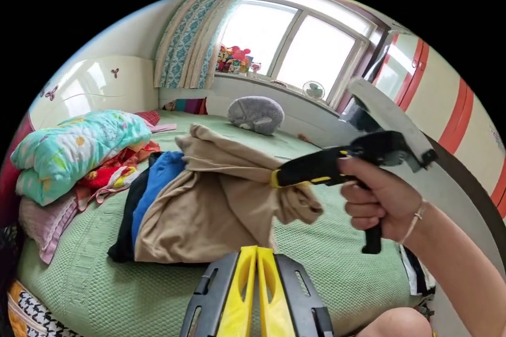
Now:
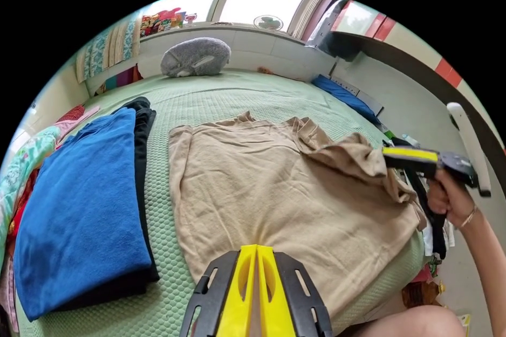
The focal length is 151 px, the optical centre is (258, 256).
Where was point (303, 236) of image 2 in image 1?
[334, 263]
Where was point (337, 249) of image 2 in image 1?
[350, 273]
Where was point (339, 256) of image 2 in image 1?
[351, 277]
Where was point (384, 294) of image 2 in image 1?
[377, 308]
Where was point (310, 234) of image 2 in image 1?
[337, 263]
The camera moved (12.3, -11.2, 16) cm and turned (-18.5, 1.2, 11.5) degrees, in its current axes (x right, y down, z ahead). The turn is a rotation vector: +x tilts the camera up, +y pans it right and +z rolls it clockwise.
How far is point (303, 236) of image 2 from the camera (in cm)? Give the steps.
Same point in image 1: (334, 263)
Lens distortion: too large to triangulate
Depth by eye: about 20.1 cm
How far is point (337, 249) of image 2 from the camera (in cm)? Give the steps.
Same point in image 1: (350, 273)
Lens distortion: too large to triangulate
Depth by eye: about 20.5 cm
